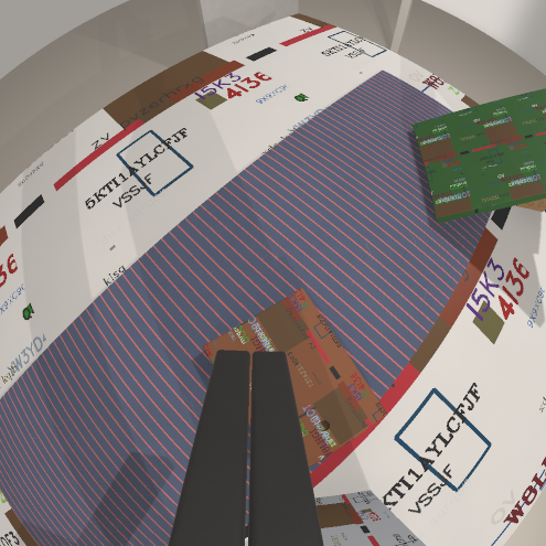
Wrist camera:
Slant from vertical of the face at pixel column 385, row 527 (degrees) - 0 deg
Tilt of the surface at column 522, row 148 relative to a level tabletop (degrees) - 36 deg
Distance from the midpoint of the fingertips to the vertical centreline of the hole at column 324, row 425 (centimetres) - 5.3 cm
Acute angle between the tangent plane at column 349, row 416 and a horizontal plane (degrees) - 0 deg
